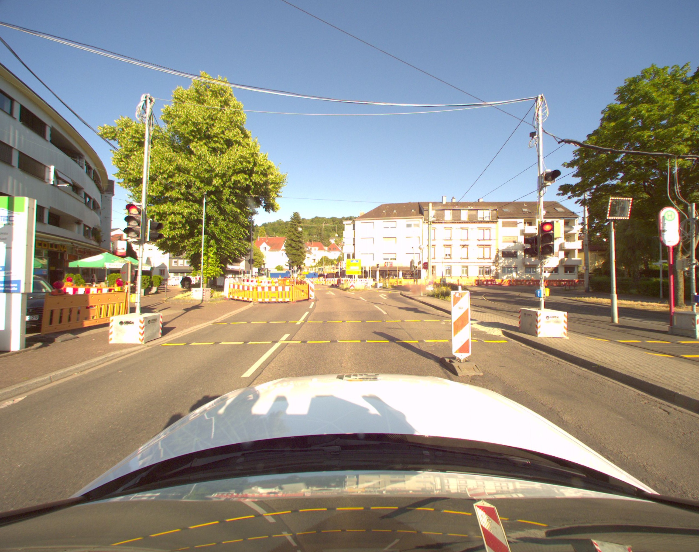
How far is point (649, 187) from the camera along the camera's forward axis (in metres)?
13.6

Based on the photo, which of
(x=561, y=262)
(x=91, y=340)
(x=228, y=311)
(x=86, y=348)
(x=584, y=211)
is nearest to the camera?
(x=86, y=348)

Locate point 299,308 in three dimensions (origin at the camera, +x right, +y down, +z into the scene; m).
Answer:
(-2.63, 1.63, 12.60)

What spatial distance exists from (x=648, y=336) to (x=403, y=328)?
6.61m

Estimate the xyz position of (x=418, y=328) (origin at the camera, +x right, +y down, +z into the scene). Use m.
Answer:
(1.87, 1.55, 7.60)

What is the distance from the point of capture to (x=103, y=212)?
3131 cm

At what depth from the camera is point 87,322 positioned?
23.8 ft

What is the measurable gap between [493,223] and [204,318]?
49197 mm

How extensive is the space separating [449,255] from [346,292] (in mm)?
29784

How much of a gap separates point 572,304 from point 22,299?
72.7 ft

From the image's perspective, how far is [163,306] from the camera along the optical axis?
42.9 feet

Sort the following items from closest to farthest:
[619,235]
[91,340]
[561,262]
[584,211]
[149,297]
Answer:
[91,340] < [584,211] < [149,297] < [619,235] < [561,262]

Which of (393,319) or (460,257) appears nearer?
(393,319)

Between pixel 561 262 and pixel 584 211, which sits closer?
pixel 584 211

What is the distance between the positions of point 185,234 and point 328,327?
1276cm

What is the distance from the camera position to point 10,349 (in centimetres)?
525

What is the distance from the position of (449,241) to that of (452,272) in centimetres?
549

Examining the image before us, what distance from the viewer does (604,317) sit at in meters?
10.5

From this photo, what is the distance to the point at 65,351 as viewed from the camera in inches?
210

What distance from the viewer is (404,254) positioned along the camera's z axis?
48.1 m

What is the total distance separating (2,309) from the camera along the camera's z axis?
5.22m

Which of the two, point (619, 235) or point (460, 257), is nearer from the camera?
point (619, 235)

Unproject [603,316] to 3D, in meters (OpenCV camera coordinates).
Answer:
(10.36, 1.73, 10.87)
